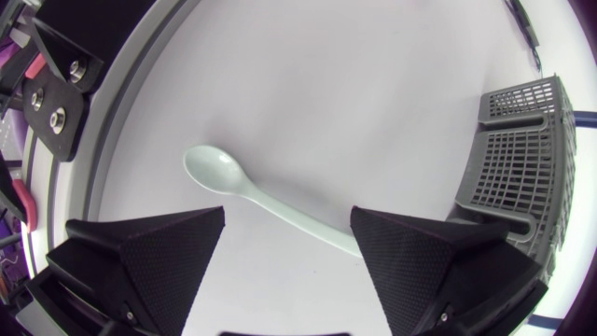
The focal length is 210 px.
<question>From where this photo was taken, how far away is the surface at (x=164, y=61)? I need it in cm. Leave out the unit.</question>
<answer>11.6</answer>
<question>The surface at (x=199, y=225) is how far from the camera? I need it in cm. Leave out the unit.</question>
<answer>7.3</answer>
<question>Camera-to-surface at (x=118, y=119) range? I need it in cm. Leave out the unit.</question>
<answer>10.1</answer>
<question>Check whether the surface at (x=286, y=173) lies at a greater depth than the surface at (x=429, y=107). True or false?</question>
<answer>False</answer>
<question>I'd like the distance from the camera to the surface at (x=293, y=24). I need it in cm. Leave out the unit.</question>
<answer>13.1</answer>
<question>Compute the depth of the surface at (x=208, y=306) in camera coordinates. I need it in cm. Leave out the unit.</question>
<answer>12.0</answer>
